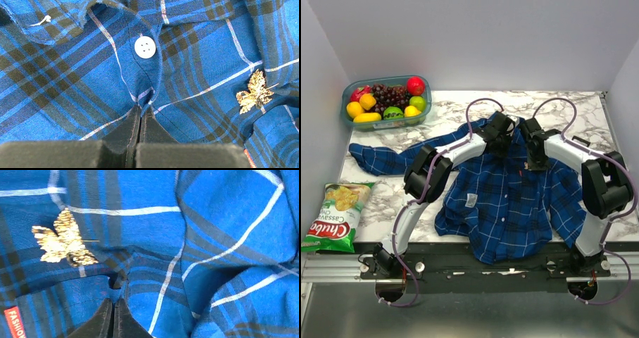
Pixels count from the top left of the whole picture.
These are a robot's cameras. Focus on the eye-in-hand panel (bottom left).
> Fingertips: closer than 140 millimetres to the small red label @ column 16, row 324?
yes
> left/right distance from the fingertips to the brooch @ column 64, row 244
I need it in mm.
29 millimetres left
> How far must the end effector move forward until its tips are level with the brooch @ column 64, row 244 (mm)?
around 21 millimetres
